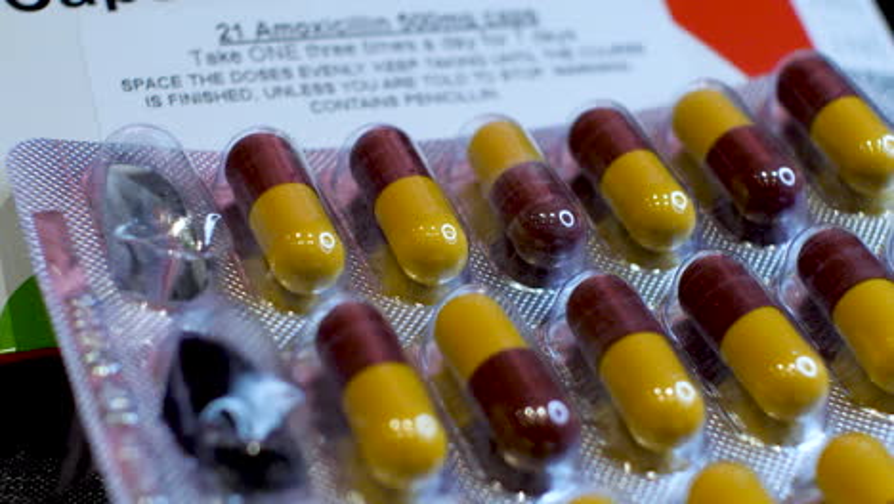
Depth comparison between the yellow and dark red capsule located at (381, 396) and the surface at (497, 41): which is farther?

The surface at (497, 41) is deeper.

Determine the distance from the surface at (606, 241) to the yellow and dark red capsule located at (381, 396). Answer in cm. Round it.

approx 4 centimeters

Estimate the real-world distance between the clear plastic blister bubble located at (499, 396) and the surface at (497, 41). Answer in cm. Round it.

Straight line: 8 centimeters.

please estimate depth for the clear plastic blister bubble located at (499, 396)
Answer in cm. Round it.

22 centimeters, roughly.

